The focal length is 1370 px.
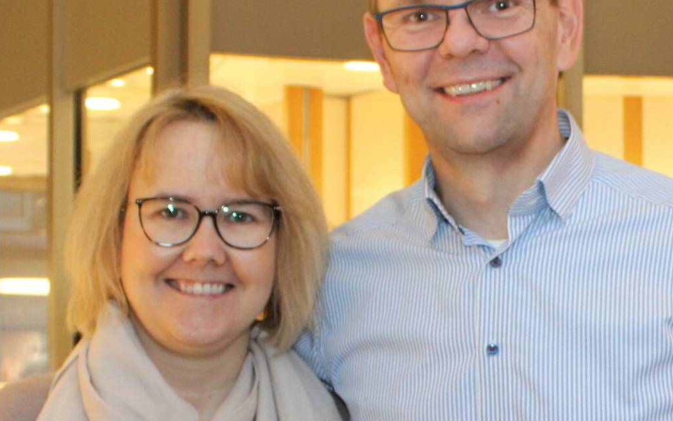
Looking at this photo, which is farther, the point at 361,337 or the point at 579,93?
the point at 579,93

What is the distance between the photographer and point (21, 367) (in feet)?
17.8

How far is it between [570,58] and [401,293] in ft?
1.62

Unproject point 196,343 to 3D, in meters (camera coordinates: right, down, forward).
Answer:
(-0.22, 0.21, 2.20)

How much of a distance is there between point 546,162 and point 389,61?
304 mm

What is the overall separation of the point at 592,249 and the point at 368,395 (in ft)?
1.46

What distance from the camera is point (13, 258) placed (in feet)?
18.3

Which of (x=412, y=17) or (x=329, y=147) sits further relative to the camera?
(x=329, y=147)

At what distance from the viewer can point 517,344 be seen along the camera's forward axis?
2.09 metres

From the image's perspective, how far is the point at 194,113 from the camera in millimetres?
2273

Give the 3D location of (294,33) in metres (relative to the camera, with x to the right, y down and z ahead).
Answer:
(-0.14, -0.58, 4.52)

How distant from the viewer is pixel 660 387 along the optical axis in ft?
6.70

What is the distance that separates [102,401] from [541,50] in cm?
87

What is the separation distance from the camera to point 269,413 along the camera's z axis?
7.43 feet

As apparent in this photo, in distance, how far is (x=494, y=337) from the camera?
210 centimetres

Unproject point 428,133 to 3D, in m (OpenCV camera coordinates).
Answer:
(0.15, -0.12, 2.21)

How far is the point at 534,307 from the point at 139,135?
0.71 meters

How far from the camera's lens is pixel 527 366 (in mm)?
2067

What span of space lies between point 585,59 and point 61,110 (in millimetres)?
1928

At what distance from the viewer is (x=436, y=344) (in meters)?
2.17
